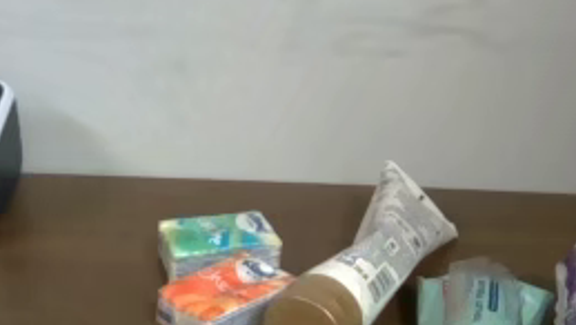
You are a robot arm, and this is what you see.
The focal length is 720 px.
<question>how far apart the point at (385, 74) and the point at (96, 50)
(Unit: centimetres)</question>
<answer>23.8</answer>
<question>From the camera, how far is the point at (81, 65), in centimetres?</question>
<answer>60.7</answer>
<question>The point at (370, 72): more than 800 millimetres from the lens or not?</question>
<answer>nope</answer>
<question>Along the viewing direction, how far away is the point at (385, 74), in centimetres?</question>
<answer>61.0</answer>
